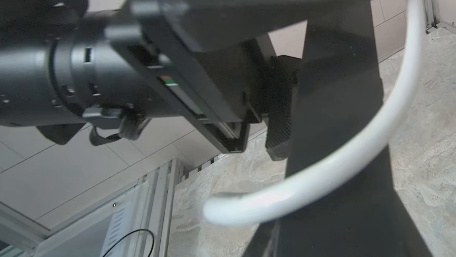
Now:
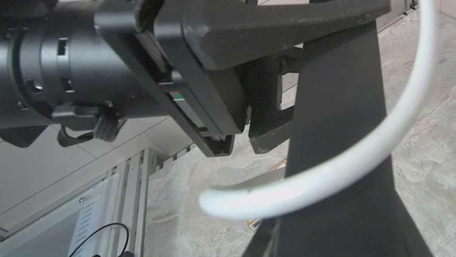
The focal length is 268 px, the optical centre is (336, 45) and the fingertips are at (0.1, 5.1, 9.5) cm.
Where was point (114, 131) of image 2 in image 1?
[136, 130]
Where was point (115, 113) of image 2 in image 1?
[136, 114]
